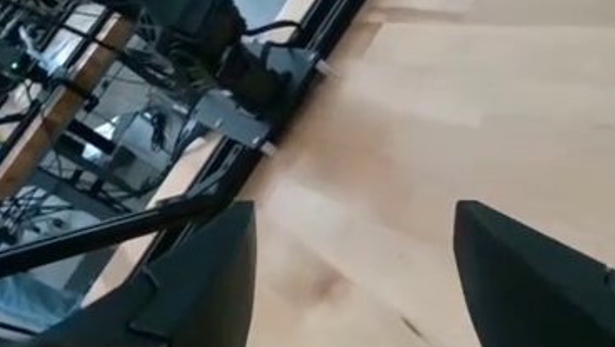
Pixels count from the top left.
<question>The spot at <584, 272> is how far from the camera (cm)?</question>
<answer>Maybe 7.6 cm.</answer>
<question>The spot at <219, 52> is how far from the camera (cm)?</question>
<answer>Maybe 53.9 cm.</answer>
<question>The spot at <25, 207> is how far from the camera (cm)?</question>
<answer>Maybe 176.3 cm.</answer>
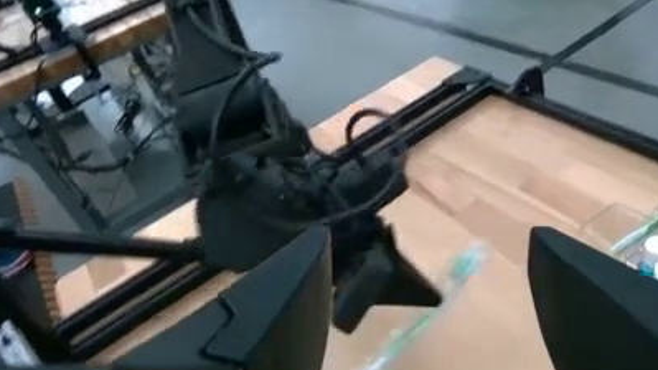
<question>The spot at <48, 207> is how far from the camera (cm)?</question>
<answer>Maybe 263.7 cm.</answer>
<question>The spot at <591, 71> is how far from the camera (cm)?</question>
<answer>Maybe 228.4 cm.</answer>
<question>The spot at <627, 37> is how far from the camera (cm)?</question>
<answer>Maybe 241.5 cm.</answer>
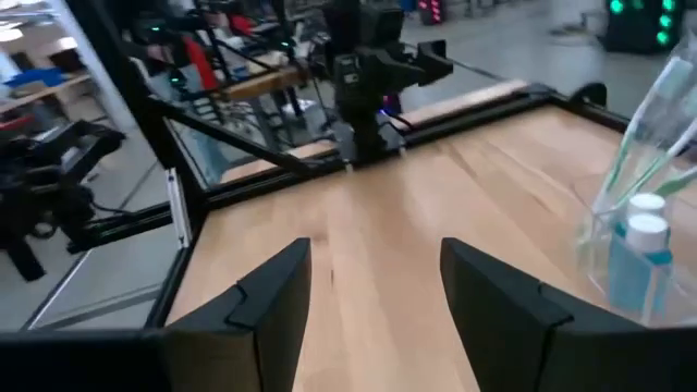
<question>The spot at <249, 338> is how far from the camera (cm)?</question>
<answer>Maybe 5.5 cm.</answer>
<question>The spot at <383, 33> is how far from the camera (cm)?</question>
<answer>Maybe 47.8 cm.</answer>
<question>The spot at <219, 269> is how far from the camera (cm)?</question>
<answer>Maybe 53.2 cm.</answer>
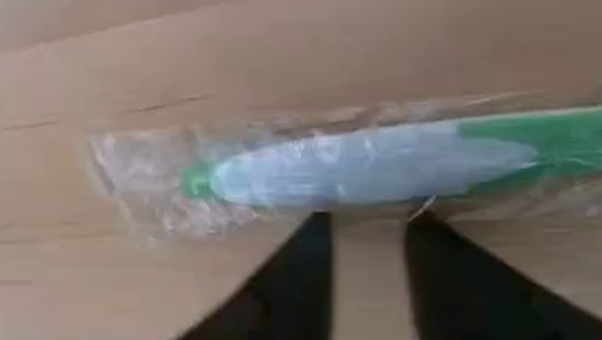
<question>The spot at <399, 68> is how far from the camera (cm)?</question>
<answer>Maybe 9.2 cm.</answer>
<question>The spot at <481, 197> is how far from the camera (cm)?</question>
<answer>Maybe 9.1 cm.</answer>
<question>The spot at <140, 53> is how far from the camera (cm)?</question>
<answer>Maybe 10.6 cm.</answer>
